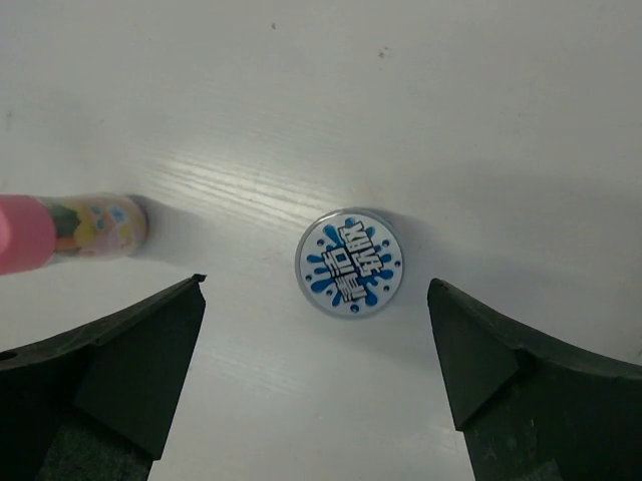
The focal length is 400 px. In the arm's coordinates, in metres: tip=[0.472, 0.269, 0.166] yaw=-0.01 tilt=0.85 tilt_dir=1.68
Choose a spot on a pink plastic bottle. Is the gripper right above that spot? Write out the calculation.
Pink plastic bottle: at (43, 229)
Going straight down, the gripper lands at: (337, 267)
Gap right in the picture ~ -0.151 m
Gap up in the picture ~ 0.020 m
Picture right, in the arm's axes = (cos(yaw), sin(yaw)) = (cos(-0.01), sin(-0.01)) = (1.000, -0.010)
Picture up, in the arm's axes = (-sin(yaw), cos(yaw)) = (0.010, 1.000)
Move = gap right * picture right + gap up * picture up = -0.151 * (1.000, -0.010) + 0.020 * (0.010, 1.000) = (-0.151, 0.022) m
New position = tip + move = (0.472, 0.269) + (-0.151, 0.022) = (0.321, 0.291) m
Distance to move = sqrt((-0.151)**2 + 0.022**2) = 0.153 m
Lined up (within 0.02 m)? 0.153 >= 0.02, so no
